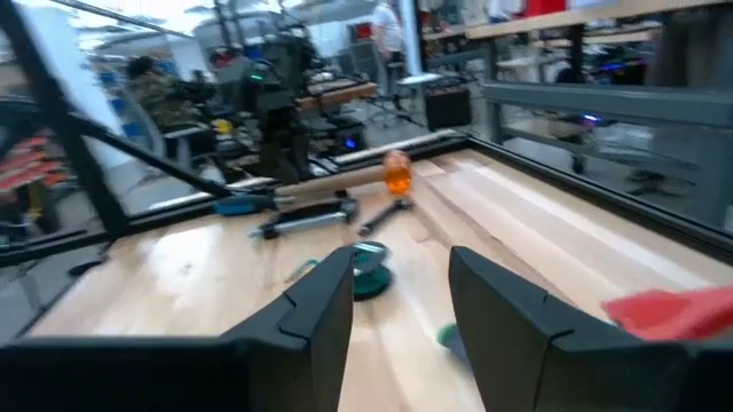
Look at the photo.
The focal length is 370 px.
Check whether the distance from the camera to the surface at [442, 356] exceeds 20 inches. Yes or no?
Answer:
no
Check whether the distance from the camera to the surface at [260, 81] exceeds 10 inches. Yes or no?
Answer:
yes
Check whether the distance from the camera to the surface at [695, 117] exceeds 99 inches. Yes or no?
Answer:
no
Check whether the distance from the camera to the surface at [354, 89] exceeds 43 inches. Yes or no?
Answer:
yes
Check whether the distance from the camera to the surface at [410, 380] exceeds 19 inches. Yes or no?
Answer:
no
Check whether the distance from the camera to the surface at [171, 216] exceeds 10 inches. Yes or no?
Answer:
yes
